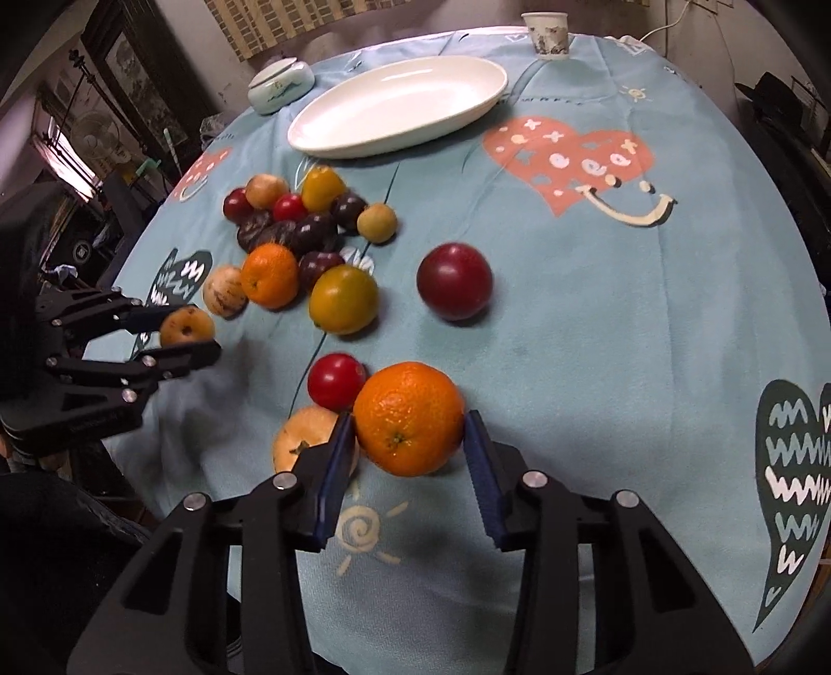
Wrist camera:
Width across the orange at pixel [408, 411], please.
1.6 inches
